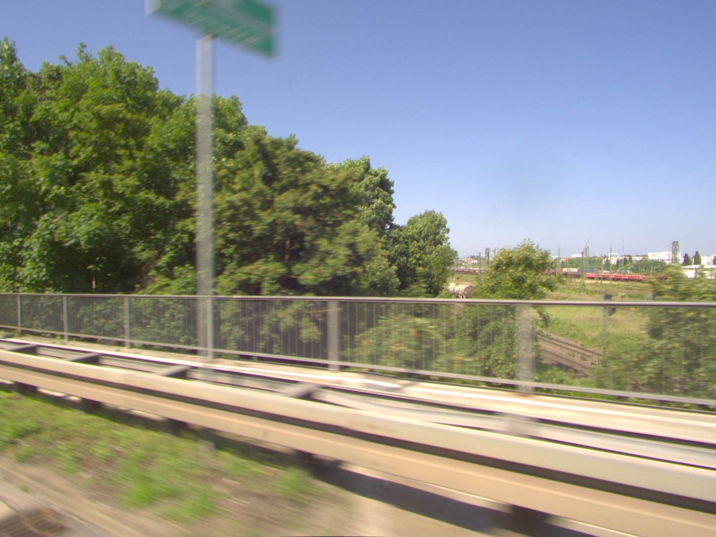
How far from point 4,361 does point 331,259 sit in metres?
7.75

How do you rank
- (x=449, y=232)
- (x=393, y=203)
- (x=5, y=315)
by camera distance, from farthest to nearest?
(x=449, y=232) → (x=393, y=203) → (x=5, y=315)

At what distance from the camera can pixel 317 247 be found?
38.4 feet

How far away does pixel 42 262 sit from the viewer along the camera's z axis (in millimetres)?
11338

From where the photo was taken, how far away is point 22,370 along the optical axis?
4.30 metres

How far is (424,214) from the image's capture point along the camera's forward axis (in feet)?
221

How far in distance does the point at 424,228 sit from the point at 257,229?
2208 inches

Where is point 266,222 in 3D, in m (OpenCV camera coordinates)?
(-2.11, -1.01, 9.94)

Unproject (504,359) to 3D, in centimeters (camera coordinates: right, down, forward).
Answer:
(944, 567, 2896)

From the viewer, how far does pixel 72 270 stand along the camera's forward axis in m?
12.0

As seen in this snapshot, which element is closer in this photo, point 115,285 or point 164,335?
point 164,335

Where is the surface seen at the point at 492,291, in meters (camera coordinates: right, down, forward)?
(10.25, 1.75, 34.50)

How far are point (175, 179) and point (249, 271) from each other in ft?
20.3

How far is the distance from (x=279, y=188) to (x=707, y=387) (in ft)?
48.9

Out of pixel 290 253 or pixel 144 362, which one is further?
pixel 290 253

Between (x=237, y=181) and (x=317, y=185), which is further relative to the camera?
(x=237, y=181)

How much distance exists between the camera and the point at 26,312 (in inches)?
410

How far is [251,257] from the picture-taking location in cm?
1210

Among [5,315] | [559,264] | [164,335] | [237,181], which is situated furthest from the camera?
[559,264]

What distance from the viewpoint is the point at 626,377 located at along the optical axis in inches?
712

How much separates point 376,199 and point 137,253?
36.0 meters

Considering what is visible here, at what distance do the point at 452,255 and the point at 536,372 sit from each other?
102 feet

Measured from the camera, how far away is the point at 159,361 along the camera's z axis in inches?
279
